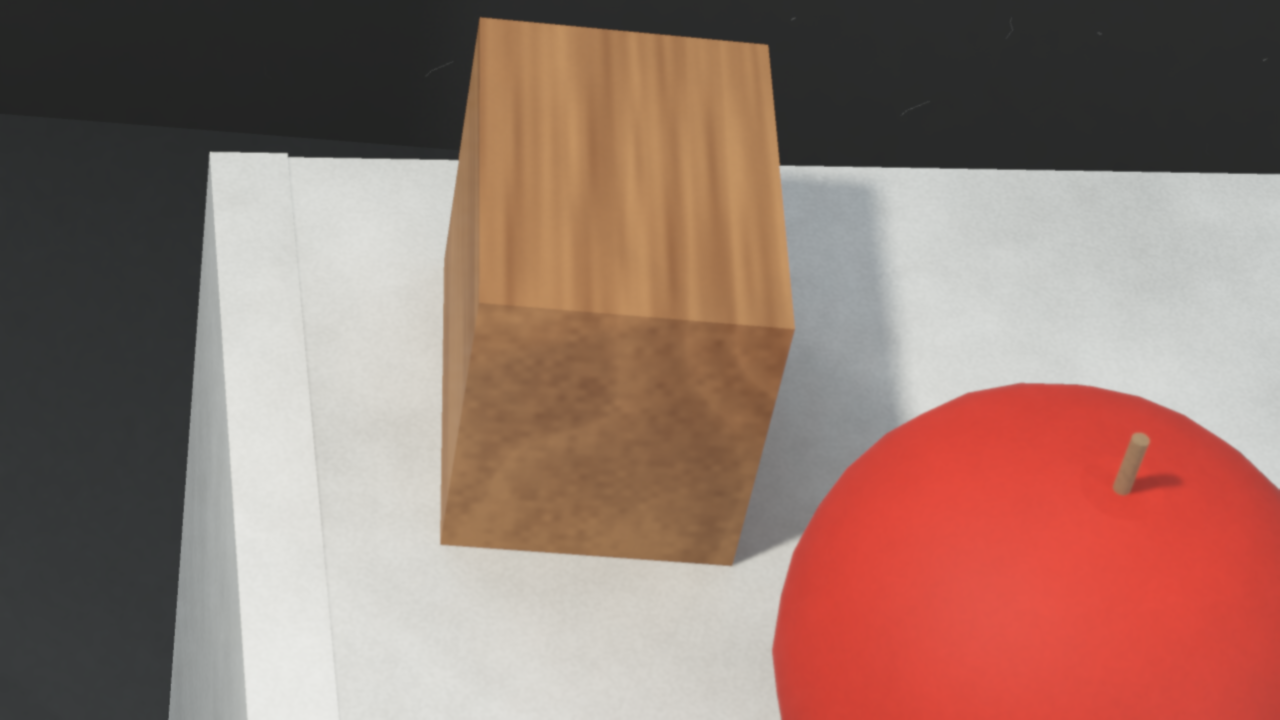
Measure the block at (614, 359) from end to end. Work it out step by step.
Real size ≈ 8.7 cm
Edge pixels: (600, 556), (638, 33)
Size in the image = √((638 - 600)² + (556 - 33)²) = 524 px
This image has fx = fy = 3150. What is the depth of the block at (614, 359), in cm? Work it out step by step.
Depth = focal length · real size / size in the image = 3150 · 8.7 / 524 = 52.3 cm
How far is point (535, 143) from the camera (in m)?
0.501
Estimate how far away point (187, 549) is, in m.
0.628
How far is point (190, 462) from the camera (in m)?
0.620
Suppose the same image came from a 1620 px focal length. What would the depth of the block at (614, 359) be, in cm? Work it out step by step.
Depth = focal length · real size / size in the image = 1620 · 8.7 / 524 = 26.9 cm
